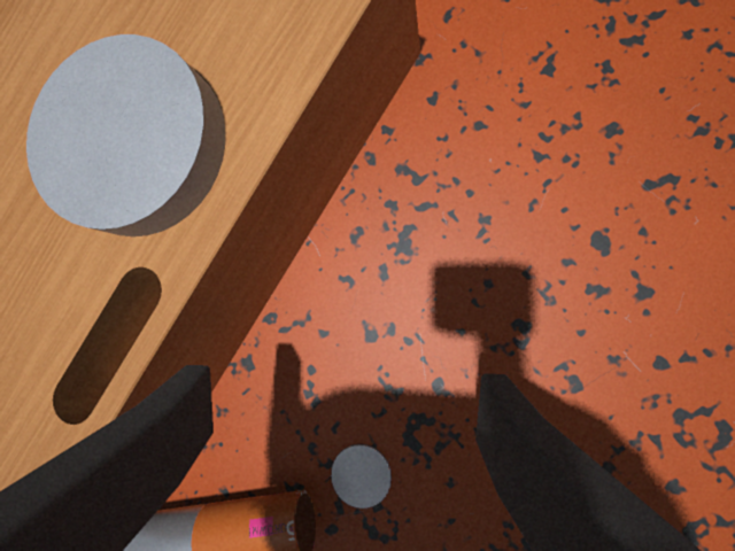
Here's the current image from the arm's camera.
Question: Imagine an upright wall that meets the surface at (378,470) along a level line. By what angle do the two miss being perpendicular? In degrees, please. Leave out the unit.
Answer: 0

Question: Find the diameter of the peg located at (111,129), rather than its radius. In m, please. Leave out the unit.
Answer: 0.054

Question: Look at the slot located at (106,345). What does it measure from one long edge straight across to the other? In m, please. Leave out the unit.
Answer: 0.014

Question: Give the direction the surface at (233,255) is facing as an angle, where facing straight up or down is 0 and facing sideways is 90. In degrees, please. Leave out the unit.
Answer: 90

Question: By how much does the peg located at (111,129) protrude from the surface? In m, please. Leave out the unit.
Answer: 0.011

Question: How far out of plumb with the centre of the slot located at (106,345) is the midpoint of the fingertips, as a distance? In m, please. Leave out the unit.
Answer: 0.070

